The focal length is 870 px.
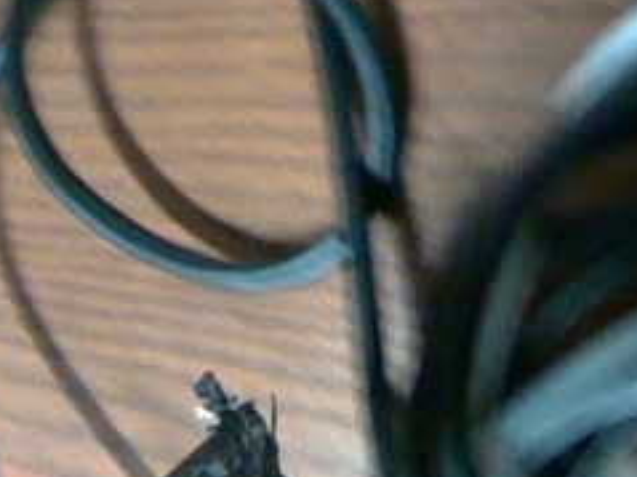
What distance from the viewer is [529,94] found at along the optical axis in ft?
0.353

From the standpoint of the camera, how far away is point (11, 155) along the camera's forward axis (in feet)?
0.555

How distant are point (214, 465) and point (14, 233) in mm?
99

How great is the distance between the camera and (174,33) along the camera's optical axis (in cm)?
14.3

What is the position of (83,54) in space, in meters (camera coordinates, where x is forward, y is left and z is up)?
(0.155, 0.039, 0.032)

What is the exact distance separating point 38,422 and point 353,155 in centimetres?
8.6

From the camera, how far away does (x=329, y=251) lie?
0.128 metres

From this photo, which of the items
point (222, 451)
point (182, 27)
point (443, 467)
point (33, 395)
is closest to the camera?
point (222, 451)

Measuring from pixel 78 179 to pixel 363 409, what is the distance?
6.7 cm

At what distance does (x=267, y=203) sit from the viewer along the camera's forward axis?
13.5 centimetres

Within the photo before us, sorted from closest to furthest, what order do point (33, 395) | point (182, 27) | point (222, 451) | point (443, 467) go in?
1. point (222, 451)
2. point (443, 467)
3. point (182, 27)
4. point (33, 395)

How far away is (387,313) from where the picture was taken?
0.124m

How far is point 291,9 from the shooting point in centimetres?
12.8

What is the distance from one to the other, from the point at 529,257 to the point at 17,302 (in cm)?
10.5

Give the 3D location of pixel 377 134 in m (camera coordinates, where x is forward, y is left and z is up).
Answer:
(0.120, -0.009, 0.015)

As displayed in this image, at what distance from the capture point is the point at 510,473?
0.354ft

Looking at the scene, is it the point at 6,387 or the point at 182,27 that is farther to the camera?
the point at 6,387

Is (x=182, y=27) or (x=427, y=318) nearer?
(x=427, y=318)

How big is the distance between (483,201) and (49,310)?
0.294 ft

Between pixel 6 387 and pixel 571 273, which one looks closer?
pixel 571 273

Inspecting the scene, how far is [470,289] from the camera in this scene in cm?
11.1

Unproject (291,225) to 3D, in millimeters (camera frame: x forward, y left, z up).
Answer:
(133, 3, 2)

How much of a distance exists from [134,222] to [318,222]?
1.49 inches
